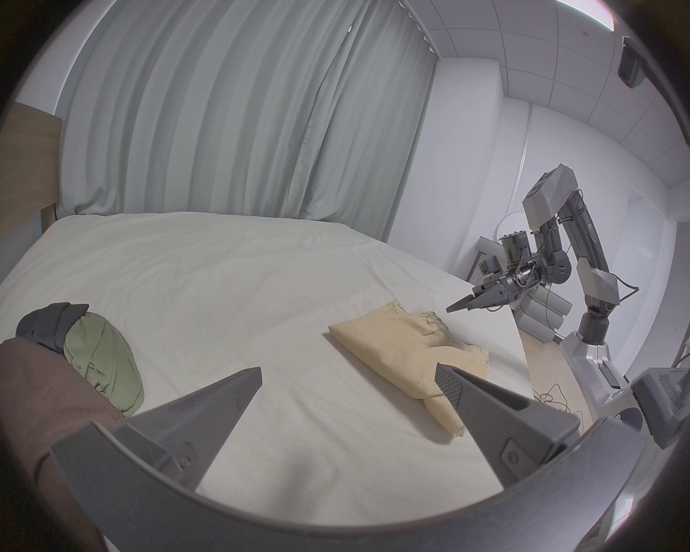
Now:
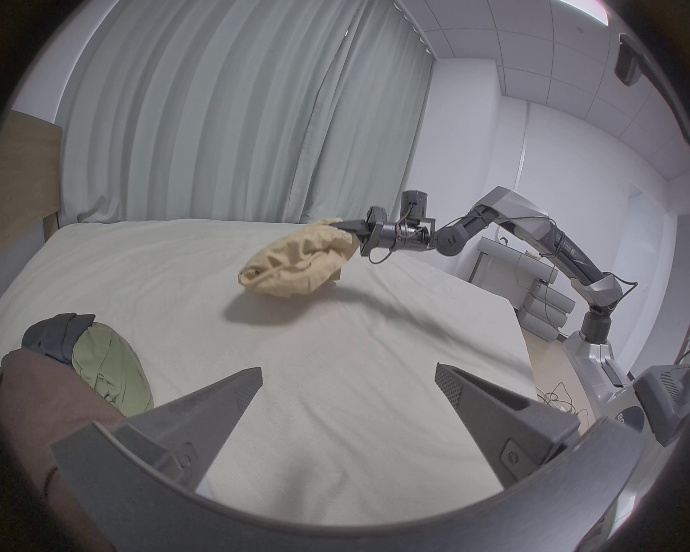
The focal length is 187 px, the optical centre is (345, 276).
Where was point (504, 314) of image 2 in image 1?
[502, 315]
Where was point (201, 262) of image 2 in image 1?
[197, 254]
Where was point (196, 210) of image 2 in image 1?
[194, 202]
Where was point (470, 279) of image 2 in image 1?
[468, 278]
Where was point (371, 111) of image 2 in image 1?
[373, 108]
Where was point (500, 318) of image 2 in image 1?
[498, 317]
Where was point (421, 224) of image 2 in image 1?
moved
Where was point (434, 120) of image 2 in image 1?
[436, 119]
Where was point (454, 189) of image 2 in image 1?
[454, 188]
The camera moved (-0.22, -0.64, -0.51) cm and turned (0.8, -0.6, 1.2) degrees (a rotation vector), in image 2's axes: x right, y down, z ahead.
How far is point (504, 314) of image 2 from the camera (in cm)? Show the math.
Match in image 1: (502, 315)
Lens distortion: too large to triangulate
Depth by eye ≈ 64.8 cm
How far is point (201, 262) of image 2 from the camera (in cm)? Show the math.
Match in image 1: (197, 254)
Lens distortion: too large to triangulate
Depth by eye ≈ 42.6 cm
